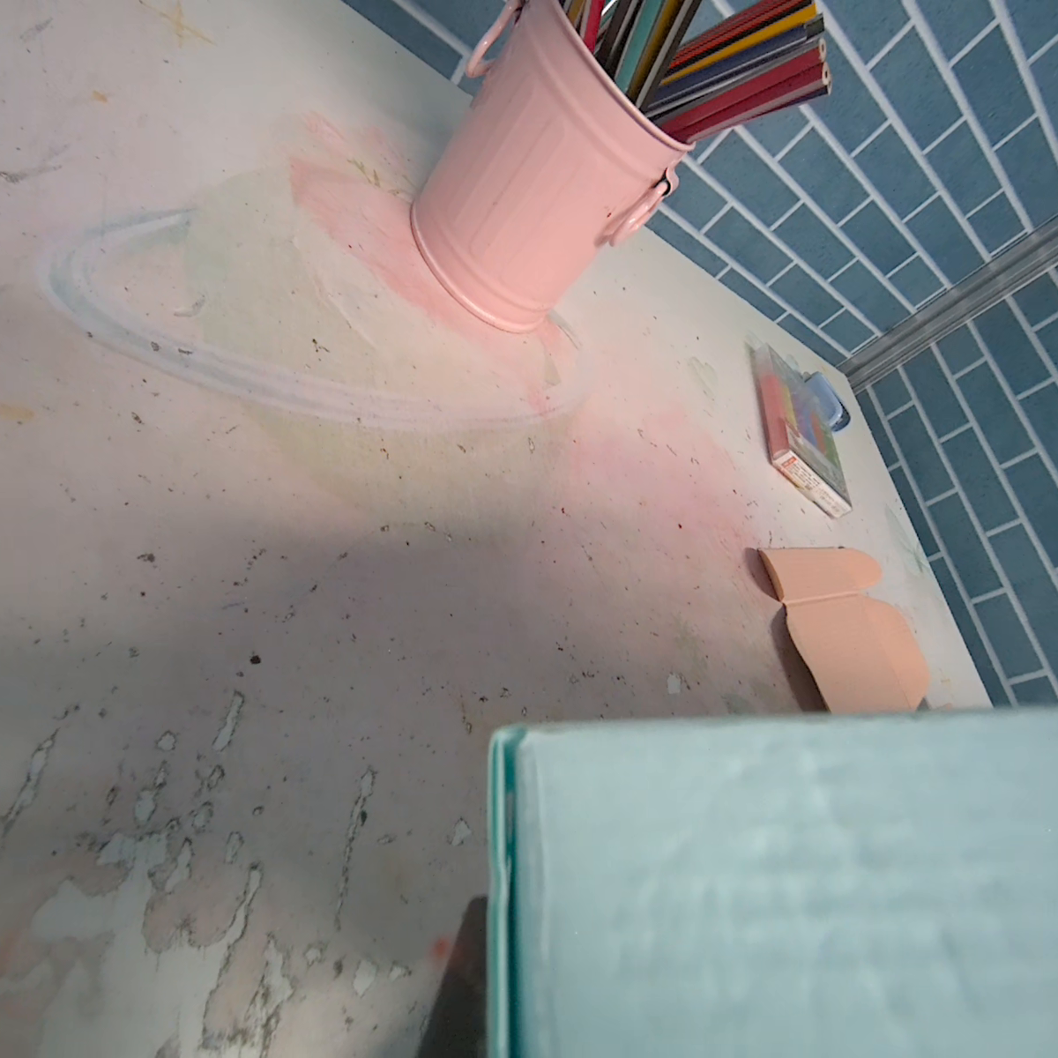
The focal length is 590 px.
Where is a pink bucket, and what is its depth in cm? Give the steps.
Position in the image: (555, 174)
Edges: (424, 257), (609, 79)
Size in the image = √((609 - 424)² + (257 - 79)²) = 257 px
True size ≈ 11.8 cm
Distance from the camera = focal length × true size / size in the image = 590 × 11.8 / 257 = 27.1 cm
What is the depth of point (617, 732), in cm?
7.3
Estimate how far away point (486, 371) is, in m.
0.314
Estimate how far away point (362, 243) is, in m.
0.293
